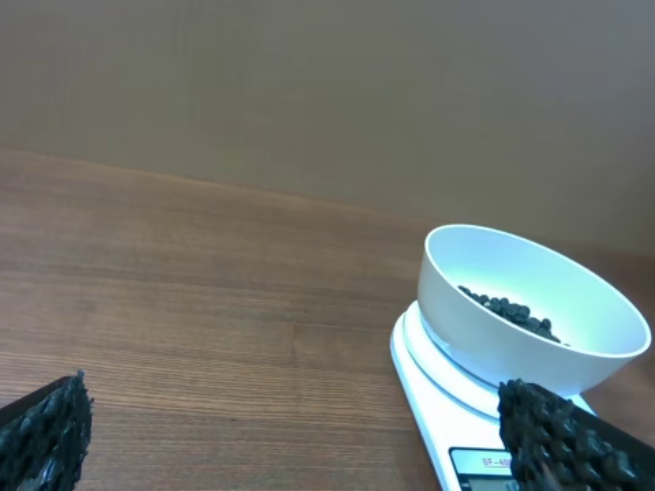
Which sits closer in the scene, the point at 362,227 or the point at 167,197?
the point at 167,197

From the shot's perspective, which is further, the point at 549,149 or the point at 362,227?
the point at 549,149

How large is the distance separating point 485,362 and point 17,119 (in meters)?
0.584

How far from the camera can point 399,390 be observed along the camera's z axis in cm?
35.1

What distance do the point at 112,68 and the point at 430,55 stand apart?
1.272 feet

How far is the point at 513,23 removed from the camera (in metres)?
0.556

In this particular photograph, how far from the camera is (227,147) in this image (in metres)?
0.582

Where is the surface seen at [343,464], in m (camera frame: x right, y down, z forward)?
(0.010, 0.139, 0.281)

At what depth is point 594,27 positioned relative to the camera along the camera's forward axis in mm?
573

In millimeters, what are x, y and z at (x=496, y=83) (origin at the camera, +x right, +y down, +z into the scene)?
(221, -213, 593)

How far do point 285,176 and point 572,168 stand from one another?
42.9cm

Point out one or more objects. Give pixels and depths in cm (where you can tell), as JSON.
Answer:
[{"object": "white bowl", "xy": [534, 310]}, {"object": "white scale", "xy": [448, 396], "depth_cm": 32.1}]

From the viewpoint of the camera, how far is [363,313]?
428 millimetres

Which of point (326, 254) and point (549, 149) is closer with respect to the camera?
point (326, 254)

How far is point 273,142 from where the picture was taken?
0.588 meters

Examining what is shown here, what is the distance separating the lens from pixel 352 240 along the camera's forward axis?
0.556 m

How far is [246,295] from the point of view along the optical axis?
404mm

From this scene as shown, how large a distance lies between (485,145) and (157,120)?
0.446m
